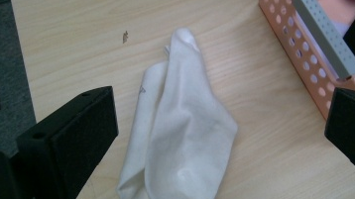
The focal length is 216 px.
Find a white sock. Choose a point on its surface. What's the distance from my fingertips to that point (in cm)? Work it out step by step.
Where the fingertips would meet: at (224, 108), depth ~ 11.4 cm
White sock: at (179, 133), depth ~ 19.5 cm
Ahead = object depth - fingertip depth = 19.5 - 11.4 = 8.1 cm
Right of the fingertips ~ -3.4 cm
Down from the fingertips ~ 2.8 cm
Straight-line distance = sqrt(ahead**2 + right**2 + down**2) = sqrt(8.1**2 + (-3.4)**2 + 2.8**2) = 9.2 cm
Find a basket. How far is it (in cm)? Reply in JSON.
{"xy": [293, 30], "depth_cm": 21.5}
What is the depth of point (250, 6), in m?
0.266
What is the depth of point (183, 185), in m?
0.190
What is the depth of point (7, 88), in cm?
87.0
